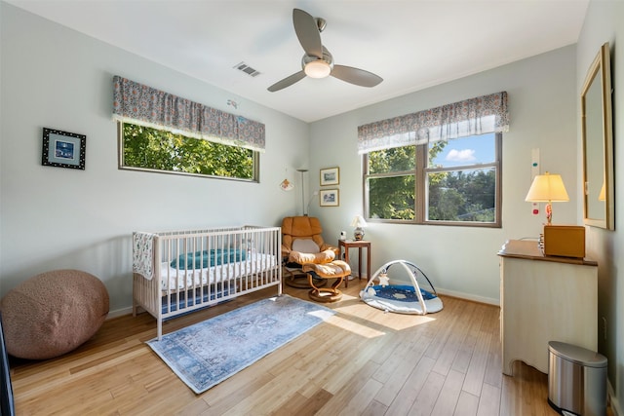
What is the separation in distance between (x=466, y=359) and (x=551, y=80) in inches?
109

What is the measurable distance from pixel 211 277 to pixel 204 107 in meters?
2.05

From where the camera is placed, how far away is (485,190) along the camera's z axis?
2900 mm

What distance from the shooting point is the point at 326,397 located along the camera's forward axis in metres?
1.44

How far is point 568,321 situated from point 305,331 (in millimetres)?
1786

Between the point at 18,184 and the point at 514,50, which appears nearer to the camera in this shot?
the point at 18,184

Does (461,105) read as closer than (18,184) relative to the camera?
No

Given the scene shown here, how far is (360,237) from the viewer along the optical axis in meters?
3.66

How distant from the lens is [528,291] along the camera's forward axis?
5.08 feet

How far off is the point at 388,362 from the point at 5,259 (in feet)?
10.00

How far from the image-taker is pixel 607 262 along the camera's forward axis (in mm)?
1449

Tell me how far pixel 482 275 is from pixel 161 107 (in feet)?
13.3

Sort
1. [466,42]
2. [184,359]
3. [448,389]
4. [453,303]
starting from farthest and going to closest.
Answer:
[453,303] > [466,42] > [184,359] > [448,389]

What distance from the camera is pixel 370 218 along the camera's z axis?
3.83 m

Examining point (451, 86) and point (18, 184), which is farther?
point (451, 86)

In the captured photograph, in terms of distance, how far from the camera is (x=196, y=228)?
3031 millimetres

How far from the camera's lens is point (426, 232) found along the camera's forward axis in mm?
3256

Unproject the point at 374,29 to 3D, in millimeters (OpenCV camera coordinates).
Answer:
(558, -1584, 2193)

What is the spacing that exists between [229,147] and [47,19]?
1916mm

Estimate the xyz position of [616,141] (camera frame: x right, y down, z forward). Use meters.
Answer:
(1.63, -0.36, 1.33)

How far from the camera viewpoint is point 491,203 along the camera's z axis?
285 cm

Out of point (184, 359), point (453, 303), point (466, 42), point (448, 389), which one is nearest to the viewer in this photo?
point (448, 389)

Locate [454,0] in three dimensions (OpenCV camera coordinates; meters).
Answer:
(1.09, -1.58, 1.88)
